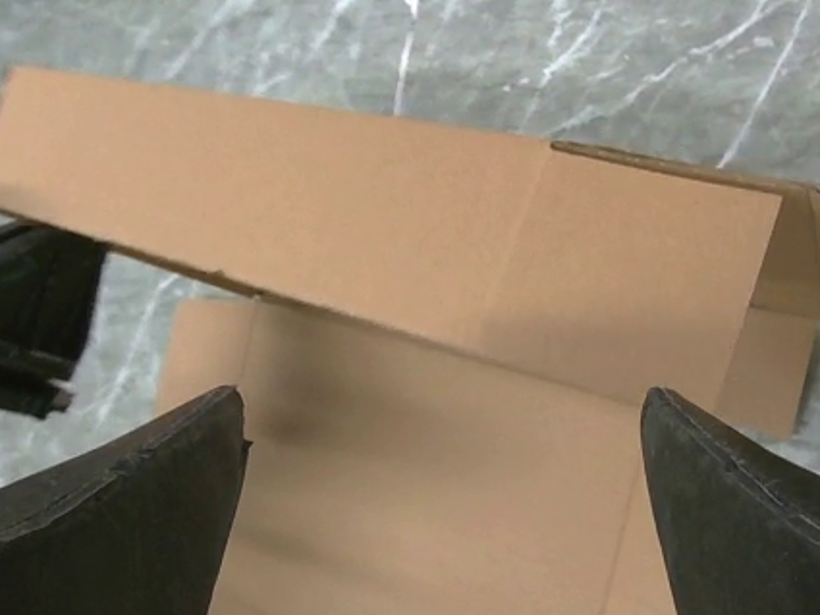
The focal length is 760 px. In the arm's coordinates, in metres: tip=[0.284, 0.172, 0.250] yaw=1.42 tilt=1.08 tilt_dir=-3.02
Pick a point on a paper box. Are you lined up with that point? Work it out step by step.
Paper box: pixel (442, 606)
Spot straight below the gripper: (687, 416)
Gap right in the image ~ -0.130 m
Gap up in the image ~ -0.100 m
Image right, in the arm's axes = (cos(yaw), sin(yaw)) = (cos(1.42), sin(1.42)) = (0.150, 0.989)
Image up, in the arm's axes = (-sin(yaw), cos(yaw)) = (-0.989, 0.150)
Move = gap right * image right + gap up * image up = -0.130 * (0.150, 0.989) + (-0.100) * (-0.989, 0.150) = (0.079, -0.144) m
Target = tip + move = (0.284, 0.172) + (0.079, -0.144) = (0.363, 0.028) m
Length of the move = sqrt(0.079**2 + (-0.144)**2) = 0.164 m
Lined up (within 0.02 m)? 0.164 >= 0.02, so no
